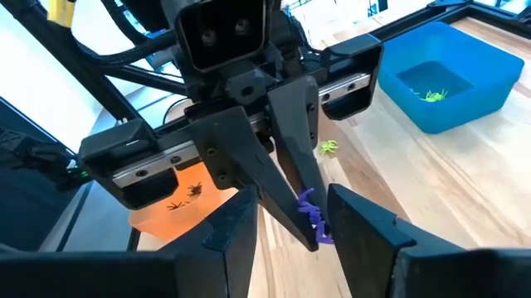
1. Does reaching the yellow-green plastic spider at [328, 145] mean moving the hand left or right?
Right.
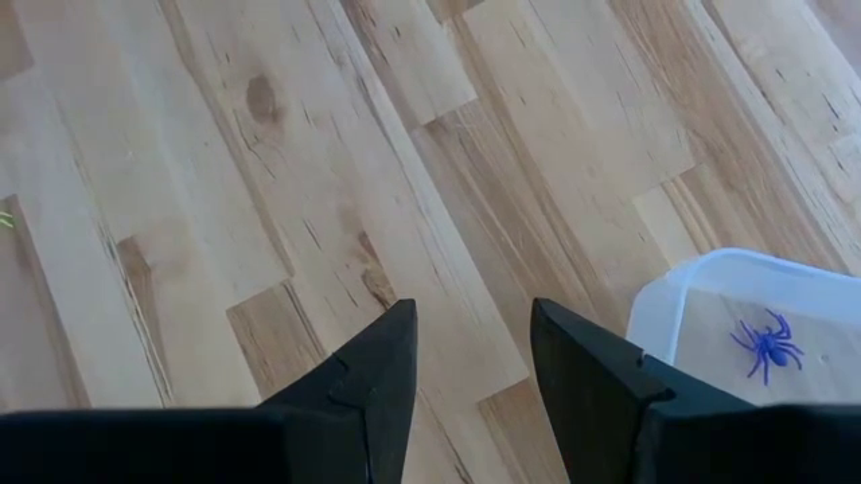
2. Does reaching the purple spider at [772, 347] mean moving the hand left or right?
Right.
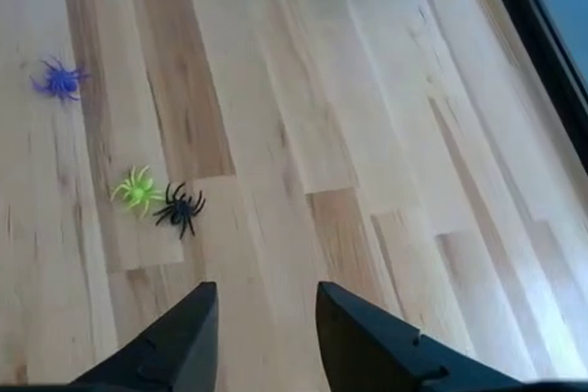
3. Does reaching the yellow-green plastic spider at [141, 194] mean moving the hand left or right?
Left.
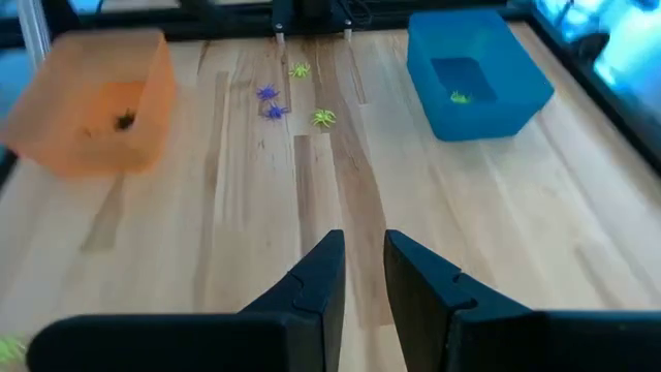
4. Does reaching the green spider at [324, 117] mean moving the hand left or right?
Left.
